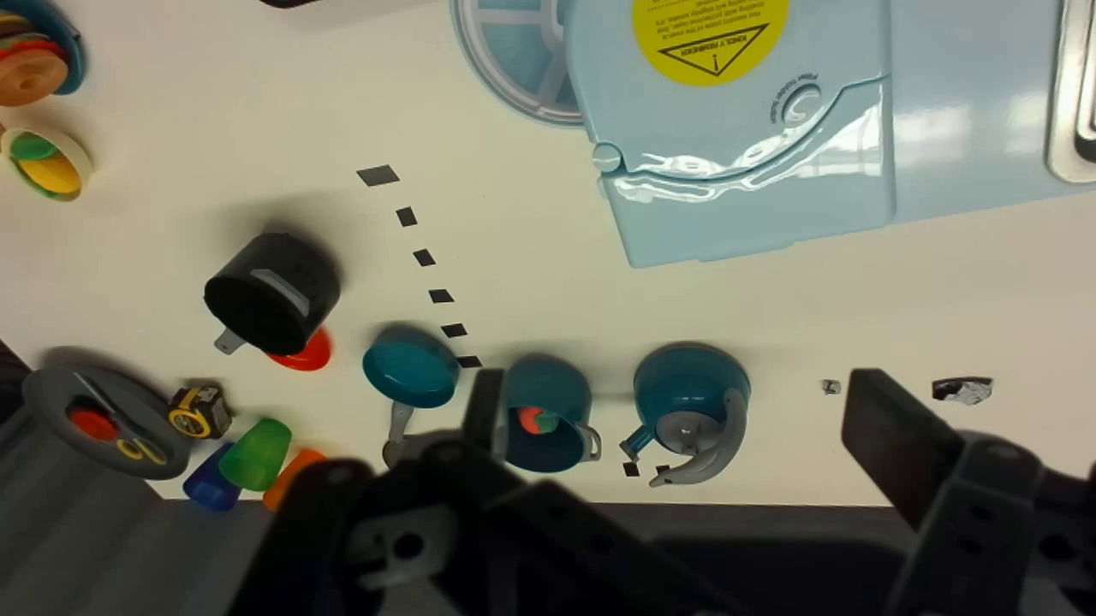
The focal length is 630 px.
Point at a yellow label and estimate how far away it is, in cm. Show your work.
Location: (705, 39)
Edges: (638, 43), (776, 43)
Apparent size = 776 - 638 = 138 px
Actual size ≈ 6.1 cm
Depth = focal length · actual size / apparent size = 630 · 6.1 / 138 = 27.8 cm
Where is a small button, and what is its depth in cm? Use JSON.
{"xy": [805, 101], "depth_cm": 29.2}
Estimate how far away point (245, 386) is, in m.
0.907
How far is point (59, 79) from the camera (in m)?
0.581
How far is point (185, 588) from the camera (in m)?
1.210
